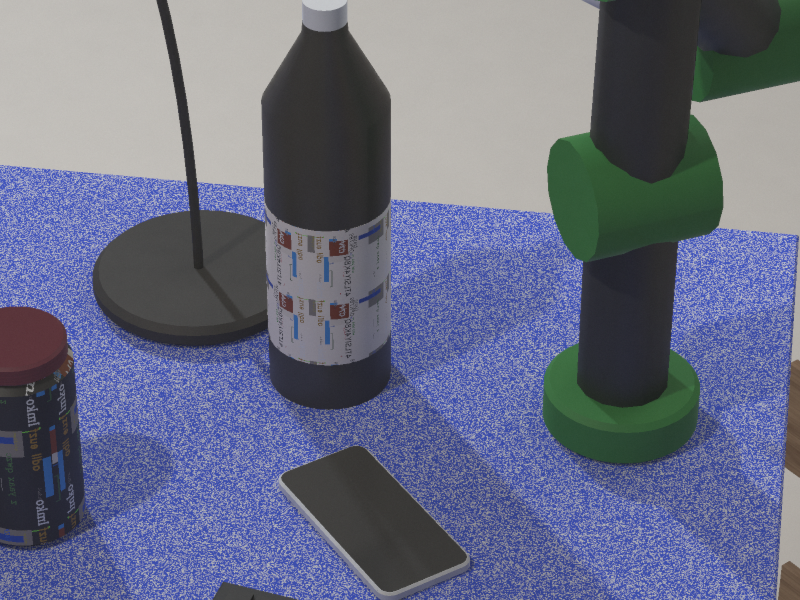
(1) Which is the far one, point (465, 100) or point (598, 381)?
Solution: point (465, 100)
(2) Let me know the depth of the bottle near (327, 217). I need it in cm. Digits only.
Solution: 188
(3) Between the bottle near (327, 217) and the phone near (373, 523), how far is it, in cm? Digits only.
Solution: 21
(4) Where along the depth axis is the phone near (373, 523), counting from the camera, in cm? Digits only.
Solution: 186
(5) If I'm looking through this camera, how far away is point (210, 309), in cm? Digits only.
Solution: 204
